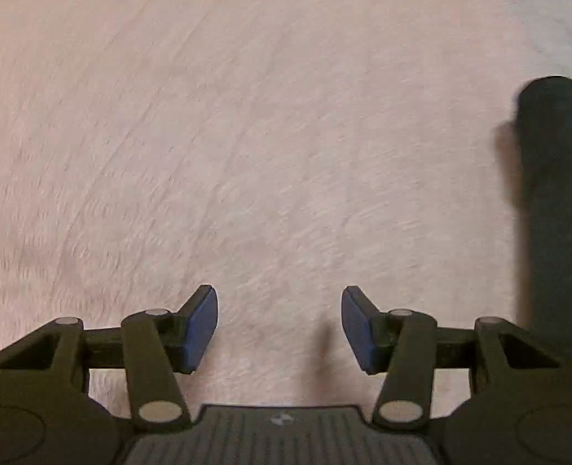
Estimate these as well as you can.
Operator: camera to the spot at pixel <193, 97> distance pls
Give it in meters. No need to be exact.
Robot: 0.25 meters
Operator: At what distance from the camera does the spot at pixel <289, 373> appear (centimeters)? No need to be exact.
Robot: 19 centimeters
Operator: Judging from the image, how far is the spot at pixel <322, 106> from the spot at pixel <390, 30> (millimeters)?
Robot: 116 millimeters
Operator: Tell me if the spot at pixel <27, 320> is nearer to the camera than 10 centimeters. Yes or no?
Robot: no
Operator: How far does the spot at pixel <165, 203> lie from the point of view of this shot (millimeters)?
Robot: 219 millimeters
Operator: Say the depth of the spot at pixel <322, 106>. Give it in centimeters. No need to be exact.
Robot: 26 centimeters
